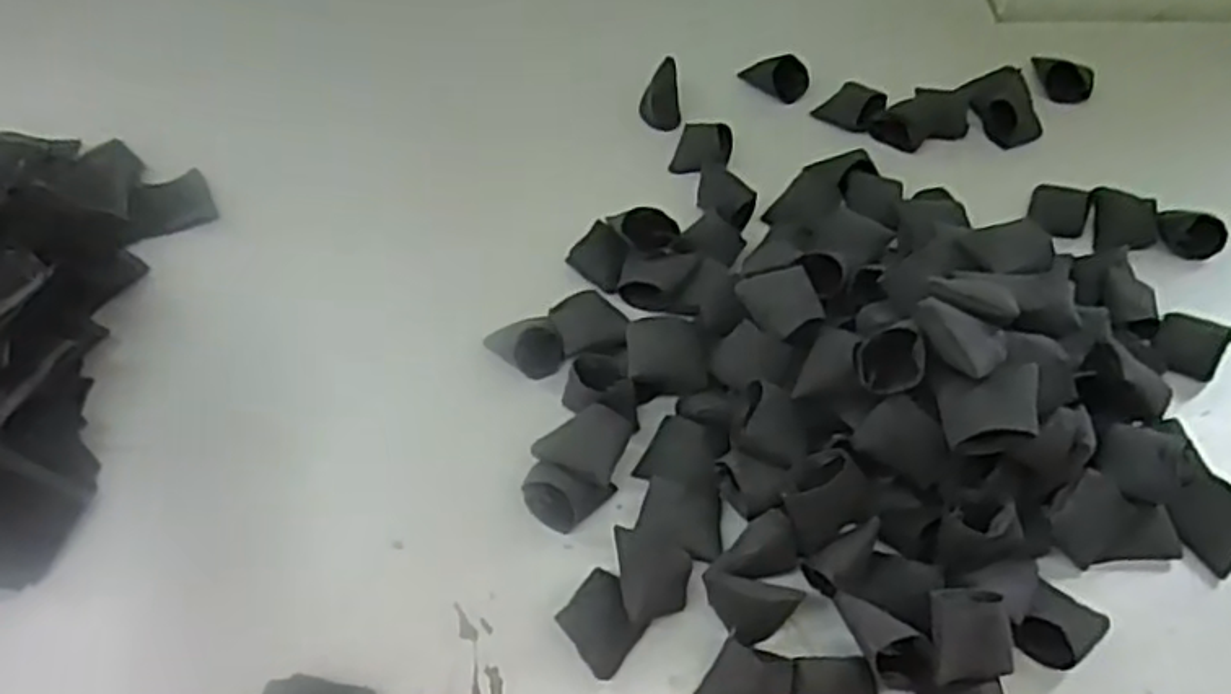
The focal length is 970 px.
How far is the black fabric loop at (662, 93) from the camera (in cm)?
64.8
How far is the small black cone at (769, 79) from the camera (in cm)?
66.9
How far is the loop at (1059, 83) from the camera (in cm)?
67.5
